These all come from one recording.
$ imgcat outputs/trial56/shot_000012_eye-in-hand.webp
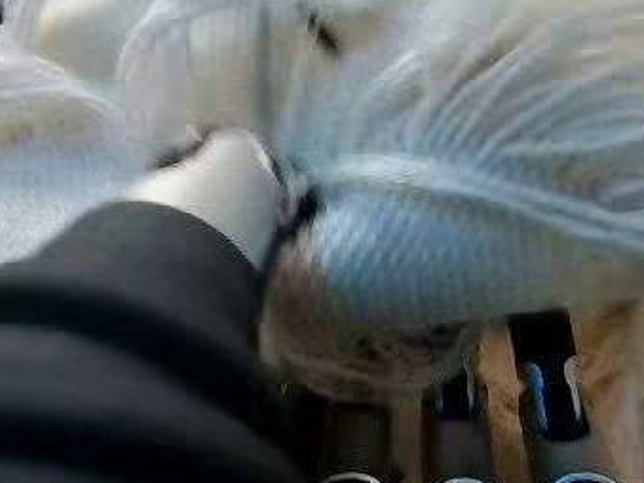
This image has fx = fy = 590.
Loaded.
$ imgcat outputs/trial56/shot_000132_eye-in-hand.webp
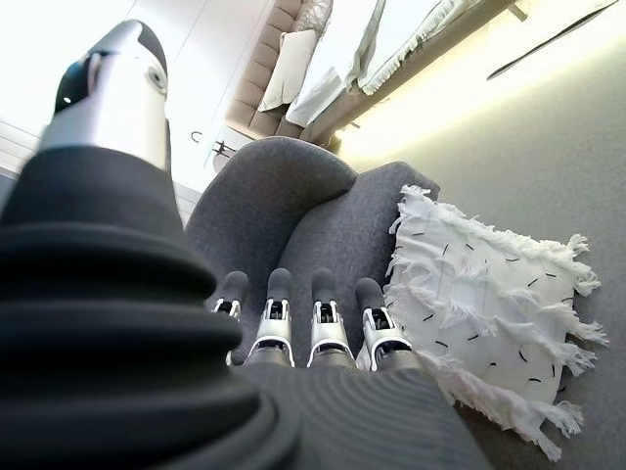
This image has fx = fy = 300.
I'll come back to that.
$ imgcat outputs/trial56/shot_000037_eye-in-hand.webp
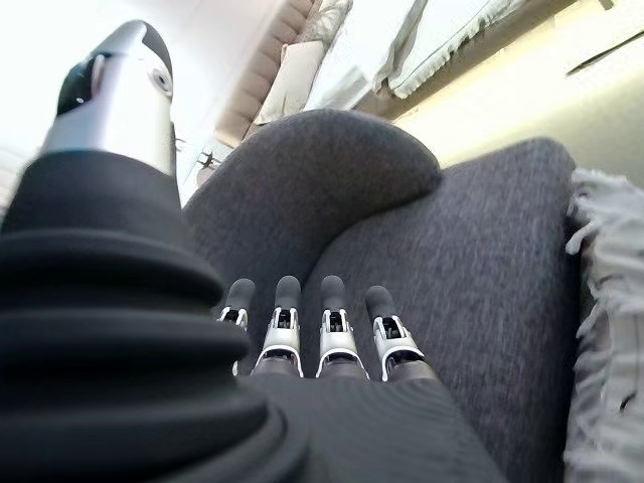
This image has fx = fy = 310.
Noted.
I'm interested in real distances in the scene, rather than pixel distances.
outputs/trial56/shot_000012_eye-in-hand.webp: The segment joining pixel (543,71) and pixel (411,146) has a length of 2.3 centimetres.
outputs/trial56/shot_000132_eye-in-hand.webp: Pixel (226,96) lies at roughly 248.9 centimetres from the camera.
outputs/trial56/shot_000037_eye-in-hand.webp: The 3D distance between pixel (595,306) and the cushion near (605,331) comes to 2.8 centimetres.
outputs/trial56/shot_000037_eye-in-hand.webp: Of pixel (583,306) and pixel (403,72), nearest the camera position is pixel (583,306).
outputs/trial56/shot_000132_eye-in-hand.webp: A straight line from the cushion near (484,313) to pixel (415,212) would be 23.3 centimetres long.
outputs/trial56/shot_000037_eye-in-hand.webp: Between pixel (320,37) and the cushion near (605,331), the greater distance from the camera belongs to pixel (320,37).
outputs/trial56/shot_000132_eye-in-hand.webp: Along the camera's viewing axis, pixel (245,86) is 253.8 centimetres out.
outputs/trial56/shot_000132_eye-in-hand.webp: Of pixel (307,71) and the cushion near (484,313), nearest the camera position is the cushion near (484,313).
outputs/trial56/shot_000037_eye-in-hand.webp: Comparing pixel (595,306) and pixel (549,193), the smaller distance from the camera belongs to pixel (595,306).
